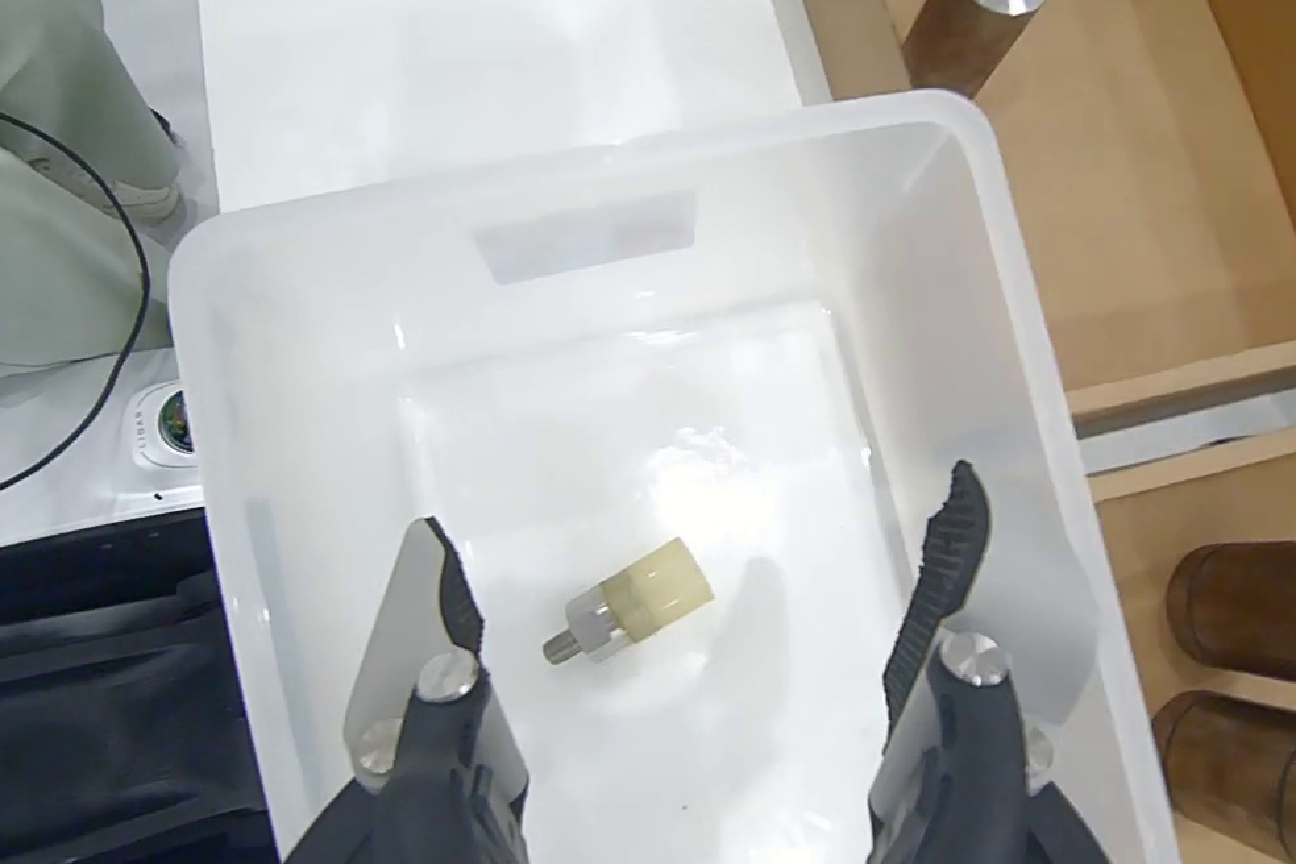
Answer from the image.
<question>Quick one: depth of the cardboard boxes? Reply in plain English.</question>
<answer>It's 10.5 inches away.</answer>
<question>Quick one: depth of the small fitting? Reply in plain English.</question>
<answer>It's 8.3 inches away.</answer>
<question>Give your best guess for how wide the small fitting is. Reply in plain English.</question>
<answer>0.9 inches or so.</answer>
<question>How long would the small fitting be if I held it up to a ruler? Reply in plain English.</question>
<answer>I'd put the small fitting at 2.5 inches.</answer>
<question>how far the small fitting at (634, 613) from the cardboard boxes at (1222, 231)
Reply in plain English.</question>
<answer>Close to 11.9 inches.</answer>
